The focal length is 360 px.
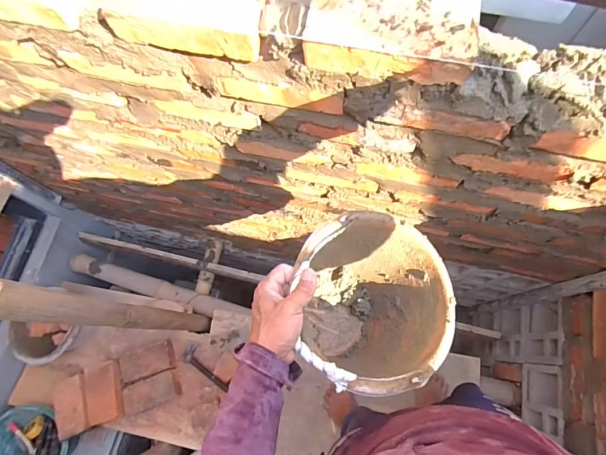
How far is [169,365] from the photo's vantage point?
1.255 metres

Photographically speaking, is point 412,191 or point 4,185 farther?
point 4,185

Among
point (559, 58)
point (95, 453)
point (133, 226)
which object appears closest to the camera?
point (559, 58)

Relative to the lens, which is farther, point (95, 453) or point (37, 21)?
point (95, 453)

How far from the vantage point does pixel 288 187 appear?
824mm

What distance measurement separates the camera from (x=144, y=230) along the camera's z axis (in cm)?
168.9

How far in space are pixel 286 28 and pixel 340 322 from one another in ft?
1.501

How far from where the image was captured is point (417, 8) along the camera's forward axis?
16.18 inches

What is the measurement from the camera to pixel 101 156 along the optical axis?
91.9 cm

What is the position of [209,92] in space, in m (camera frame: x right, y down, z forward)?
(-0.143, -0.205, 0.563)

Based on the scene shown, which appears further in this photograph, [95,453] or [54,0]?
[95,453]

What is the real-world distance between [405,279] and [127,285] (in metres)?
1.353

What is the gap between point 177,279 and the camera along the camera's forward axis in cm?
197.2

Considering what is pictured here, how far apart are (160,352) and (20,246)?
2.222 ft

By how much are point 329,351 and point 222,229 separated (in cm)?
77.0

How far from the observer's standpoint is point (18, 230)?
1.392 metres

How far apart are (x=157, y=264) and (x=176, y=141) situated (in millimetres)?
1318

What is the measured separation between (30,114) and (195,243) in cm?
90.3

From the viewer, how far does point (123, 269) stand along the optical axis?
1.554 m

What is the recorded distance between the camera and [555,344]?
3.201 ft

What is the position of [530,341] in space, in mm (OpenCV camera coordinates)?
(708, 358, 1093)

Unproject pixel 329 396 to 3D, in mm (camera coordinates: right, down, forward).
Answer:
(91, 568, 1184)

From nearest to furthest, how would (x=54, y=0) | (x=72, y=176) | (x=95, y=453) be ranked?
1. (x=54, y=0)
2. (x=72, y=176)
3. (x=95, y=453)
